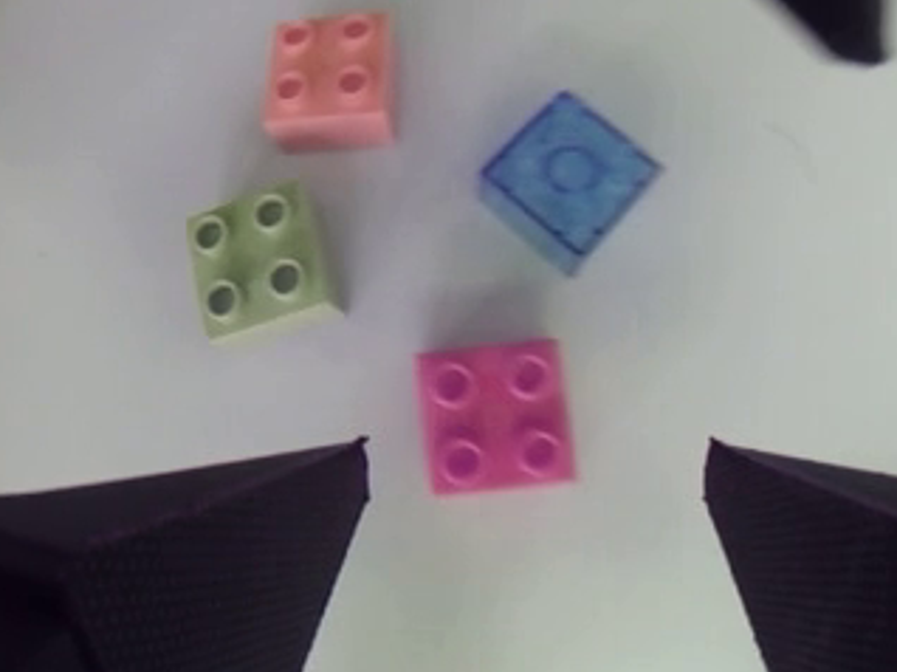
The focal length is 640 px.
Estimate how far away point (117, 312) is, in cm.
14.8
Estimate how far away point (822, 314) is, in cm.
16.4
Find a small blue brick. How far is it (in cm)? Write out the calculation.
Pixel: (565, 179)
Edge pixels: (513, 136), (614, 222)
Size in the image = √((614 − 513)² + (222 − 136)²) = 133 px
Real size ≈ 3.1 cm
Distance = focal length × real size / size in the image = 640 × 3.1 / 133 = 14.9 cm
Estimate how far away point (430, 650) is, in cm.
13.8
